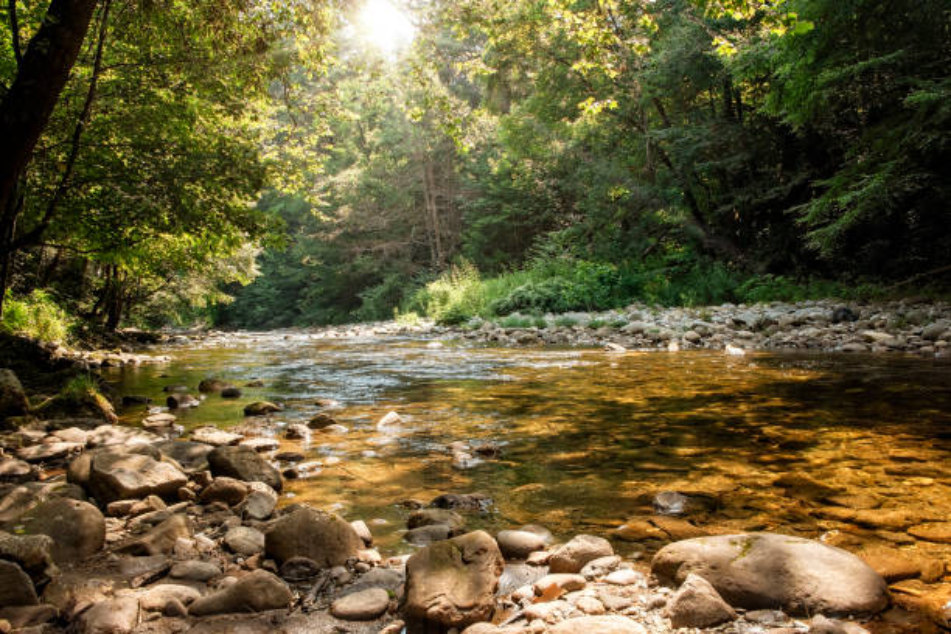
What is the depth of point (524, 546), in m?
2.490
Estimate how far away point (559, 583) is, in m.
2.137
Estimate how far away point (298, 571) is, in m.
2.355
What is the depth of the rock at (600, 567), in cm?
228.1
